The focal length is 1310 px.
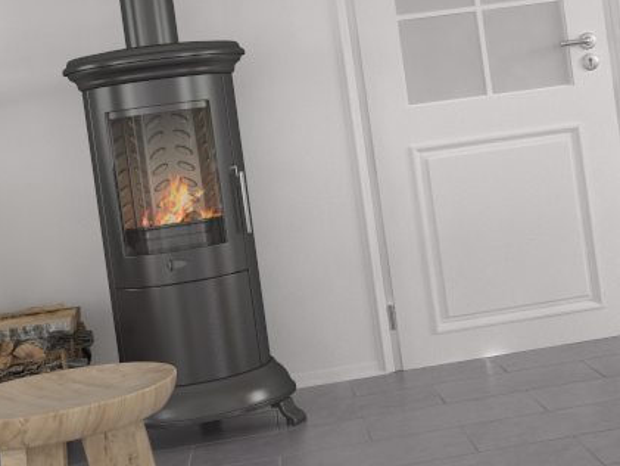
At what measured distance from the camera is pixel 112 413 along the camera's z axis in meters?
2.26

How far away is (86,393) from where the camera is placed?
8.07 feet

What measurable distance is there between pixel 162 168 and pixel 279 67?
2.52 feet

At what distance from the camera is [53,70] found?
14.6 ft

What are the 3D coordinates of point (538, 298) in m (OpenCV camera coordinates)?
(0.81, 0.23, 4.59)

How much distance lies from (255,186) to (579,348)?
1249 mm

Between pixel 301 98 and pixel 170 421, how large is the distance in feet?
4.01

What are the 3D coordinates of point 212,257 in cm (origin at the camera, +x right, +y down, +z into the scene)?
(-29, 7, 395)

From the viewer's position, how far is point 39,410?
2.35 metres

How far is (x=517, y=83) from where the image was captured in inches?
179

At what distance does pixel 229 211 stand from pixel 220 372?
48cm

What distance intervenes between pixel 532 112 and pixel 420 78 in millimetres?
414

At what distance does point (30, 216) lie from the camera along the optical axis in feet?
14.7

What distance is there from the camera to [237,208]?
4.02 metres

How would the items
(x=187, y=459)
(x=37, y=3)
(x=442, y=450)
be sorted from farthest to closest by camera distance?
(x=37, y=3), (x=187, y=459), (x=442, y=450)

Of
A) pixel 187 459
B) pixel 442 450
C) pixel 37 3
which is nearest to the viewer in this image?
pixel 442 450

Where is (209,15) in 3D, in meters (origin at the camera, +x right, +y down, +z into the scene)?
(-0.34, -0.74, 4.47)

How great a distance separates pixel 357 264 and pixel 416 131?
19.8 inches

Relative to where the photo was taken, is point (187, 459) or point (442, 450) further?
point (187, 459)

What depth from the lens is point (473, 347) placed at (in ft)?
15.1

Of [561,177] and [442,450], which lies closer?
[442,450]

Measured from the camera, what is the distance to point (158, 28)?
13.2 ft

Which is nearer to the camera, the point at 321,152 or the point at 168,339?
the point at 168,339
